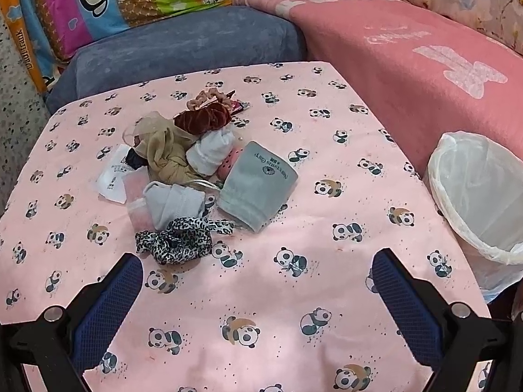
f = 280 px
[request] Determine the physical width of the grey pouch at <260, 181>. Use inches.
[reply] The grey pouch at <260, 181>: about 2.8 inches.
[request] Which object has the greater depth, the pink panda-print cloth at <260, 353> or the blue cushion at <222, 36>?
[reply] The blue cushion is deeper.
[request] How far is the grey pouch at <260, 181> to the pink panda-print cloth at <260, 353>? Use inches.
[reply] Close to 7.3 inches.
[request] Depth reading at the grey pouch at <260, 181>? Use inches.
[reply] It's about 12.6 inches away.
